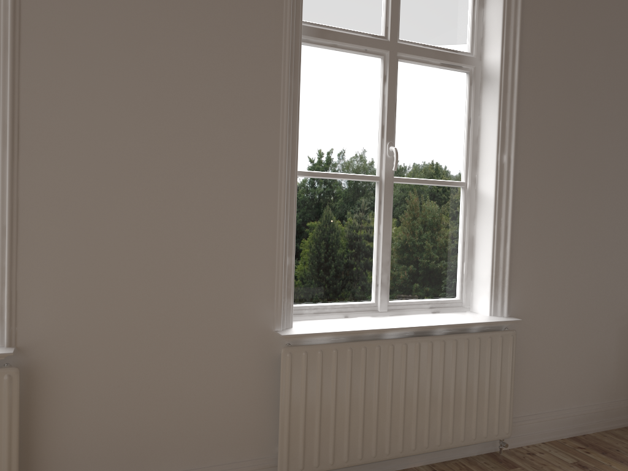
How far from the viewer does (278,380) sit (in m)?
2.23

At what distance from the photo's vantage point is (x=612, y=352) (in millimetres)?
3042

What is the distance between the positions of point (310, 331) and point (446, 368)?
0.71 meters

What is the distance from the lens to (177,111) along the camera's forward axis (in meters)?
2.01

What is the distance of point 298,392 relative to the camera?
7.16 feet

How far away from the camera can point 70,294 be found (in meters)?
1.89

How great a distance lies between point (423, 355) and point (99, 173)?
1537mm

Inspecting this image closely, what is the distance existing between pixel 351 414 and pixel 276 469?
1.24ft

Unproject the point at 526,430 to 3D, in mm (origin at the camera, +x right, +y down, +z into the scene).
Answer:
(1091, 1003, 2793)

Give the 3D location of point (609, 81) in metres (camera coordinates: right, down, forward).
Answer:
(1.60, -0.83, 2.93)

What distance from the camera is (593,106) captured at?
2.89 m

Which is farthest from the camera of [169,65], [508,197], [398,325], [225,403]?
[508,197]

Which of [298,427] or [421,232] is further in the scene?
[421,232]

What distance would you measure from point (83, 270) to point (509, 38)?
7.25 feet

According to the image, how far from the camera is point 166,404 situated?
80.5 inches

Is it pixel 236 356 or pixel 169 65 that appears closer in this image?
pixel 169 65

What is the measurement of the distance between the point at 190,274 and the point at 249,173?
0.45m

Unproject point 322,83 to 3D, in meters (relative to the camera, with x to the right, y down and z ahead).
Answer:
(0.04, -0.69, 2.47)

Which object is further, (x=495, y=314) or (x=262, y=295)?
(x=495, y=314)

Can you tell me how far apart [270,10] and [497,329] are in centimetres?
179

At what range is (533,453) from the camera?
8.82 ft

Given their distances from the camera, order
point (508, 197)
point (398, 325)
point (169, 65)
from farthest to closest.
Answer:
1. point (508, 197)
2. point (398, 325)
3. point (169, 65)

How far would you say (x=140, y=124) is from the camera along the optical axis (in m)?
1.96
